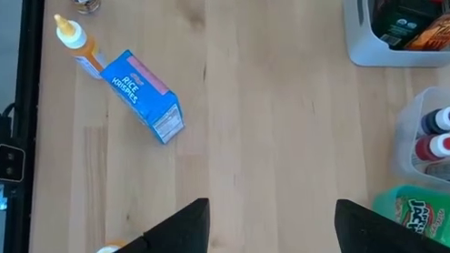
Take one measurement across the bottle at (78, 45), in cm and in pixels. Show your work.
Actual span ≈ 2.9 cm
Endpoints: (71, 51), (91, 36)
Span in pixels = sqrt((91 - 71)^2 + (51 - 36)^2) = 25 px
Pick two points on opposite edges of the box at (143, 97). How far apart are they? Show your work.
Actual span ≈ 4.0 cm
Endpoints: (132, 108), (161, 81)
Span in pixels = sqrt((161 - 132)^2 + (108 - 81)^2) = 40 px
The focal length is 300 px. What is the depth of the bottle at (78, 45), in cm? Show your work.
Distance = focal length * actual span / span in pixels = 300 * 2.9 / 25 = 34.8 cm
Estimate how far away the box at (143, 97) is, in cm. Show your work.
Distance = focal length * actual span / span in pixels = 300 * 4.0 / 40 = 30.0 cm
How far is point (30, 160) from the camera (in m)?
0.395
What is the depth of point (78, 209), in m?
0.397
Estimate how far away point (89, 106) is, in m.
0.418
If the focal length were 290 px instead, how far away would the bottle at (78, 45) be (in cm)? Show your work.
Distance = focal length * actual span / span in pixels = 290 * 2.9 / 25 = 33.6 cm
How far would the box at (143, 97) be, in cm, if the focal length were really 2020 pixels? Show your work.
Distance = focal length * actual span / span in pixels = 2020 * 4.0 / 40 = 202.0 cm
